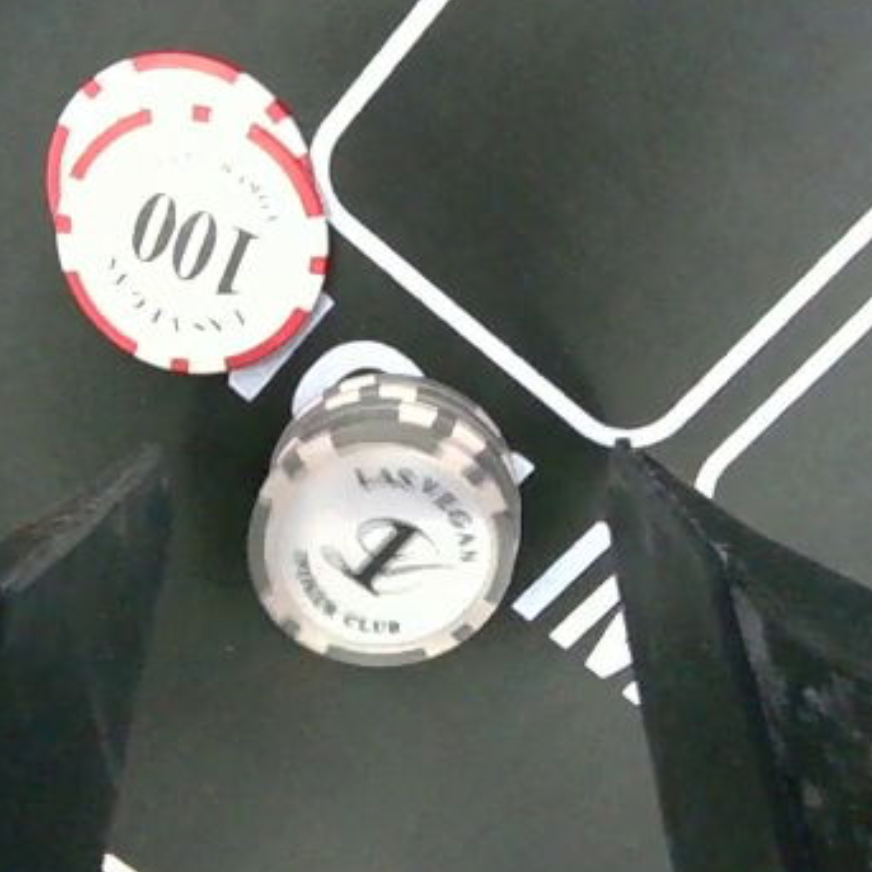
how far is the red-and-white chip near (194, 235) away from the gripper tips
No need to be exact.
I estimate 2 in.
